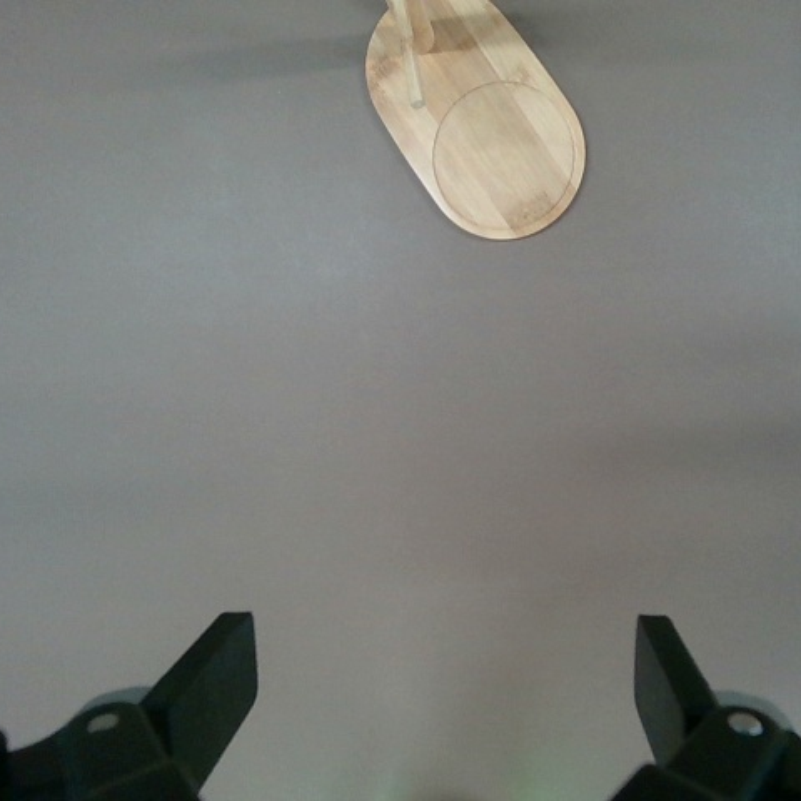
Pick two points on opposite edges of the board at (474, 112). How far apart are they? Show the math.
Physical size ≈ 17.5 cm
Edges: (430, 46), (549, 223)
Size in the image = √((549 − 430)² + (223 − 46)²) = 213 px
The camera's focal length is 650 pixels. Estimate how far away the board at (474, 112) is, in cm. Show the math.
Distance = focal length × physical size ÷ size in the image = 650 × 17.5 ÷ 213 = 53.4 cm
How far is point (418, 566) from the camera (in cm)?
63.1
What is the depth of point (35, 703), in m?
0.679
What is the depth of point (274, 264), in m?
0.580
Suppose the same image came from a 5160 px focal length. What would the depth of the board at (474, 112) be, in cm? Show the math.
Distance = focal length × physical size ÷ size in the image = 5160 × 17.5 ÷ 213 = 423.9 cm
